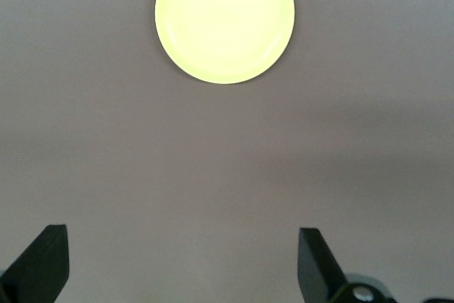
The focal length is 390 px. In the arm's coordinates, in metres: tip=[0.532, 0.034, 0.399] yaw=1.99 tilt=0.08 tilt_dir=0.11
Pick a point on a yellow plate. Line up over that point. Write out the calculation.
Yellow plate: at (226, 13)
Where the gripper would land: (209, 84)
Error right in the picture ≈ 0.024 m
Error up in the picture ≈ 0.096 m
Picture right, in the arm's axes = (cos(yaw), sin(yaw)) = (cos(1.99), sin(1.99)) = (-0.407, 0.913)
Picture up, in the arm's axes = (-sin(yaw), cos(yaw)) = (-0.913, -0.407)
Move = error right · picture right + error up · picture up = 0.024 · (-0.407, 0.913) + 0.096 · (-0.913, -0.407) = (-0.097, -0.017) m
Goal = tip + move = (0.532, 0.034) + (-0.097, -0.017) = (0.435, 0.017) m
Distance to move = √((-0.097)² + (-0.017)²) = 0.098 m
Already lined up (within 0.02 m)? 0.098 ≥ 0.02, so no
